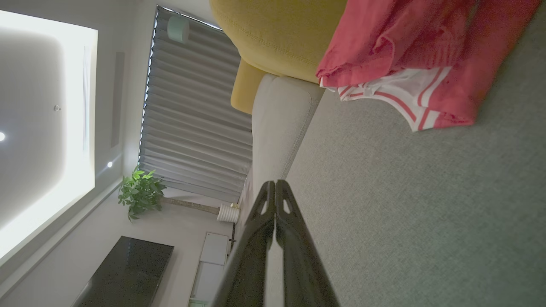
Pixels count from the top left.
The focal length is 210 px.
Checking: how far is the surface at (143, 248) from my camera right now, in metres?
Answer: 2.80 metres
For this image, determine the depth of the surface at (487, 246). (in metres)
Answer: 0.11 metres
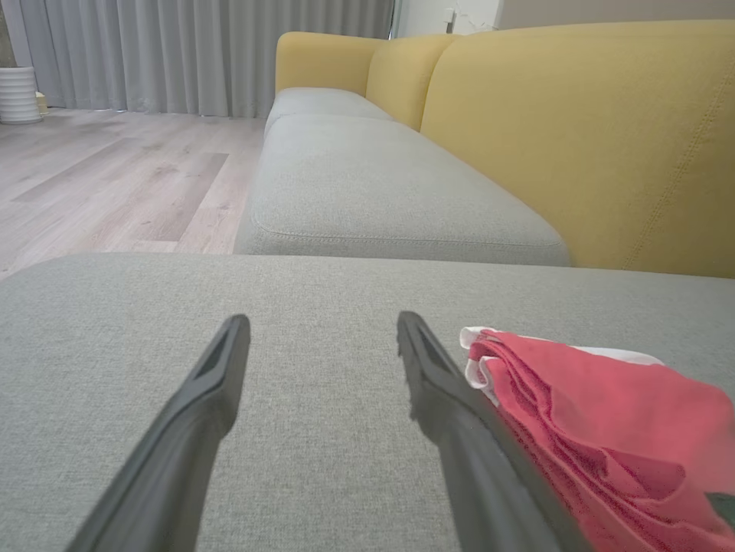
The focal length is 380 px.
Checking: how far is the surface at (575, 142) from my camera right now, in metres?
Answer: 0.74 metres
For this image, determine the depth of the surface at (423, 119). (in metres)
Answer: 1.52 metres
